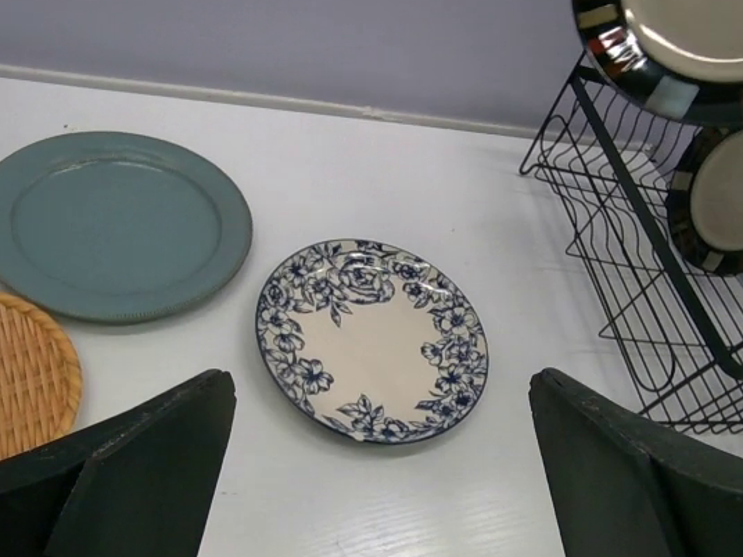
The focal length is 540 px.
> Which way, and how far, should the hand shift sideways to be centered on the rack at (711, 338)? Reply in plain English.
25 centimeters right or so.
> How far to the left or right of where the gripper is pointing is the orange woven plate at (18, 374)? Reply in plain English.
It comes to 26 centimeters left.
> Along the gripper's pointing direction, how far is the fingertip plane from the rack? Reply in plain English.
I'd say 18 centimeters.
> Does the TCP fall short of the orange woven plate after 20 centimeters along its heading? (Y/N)
N
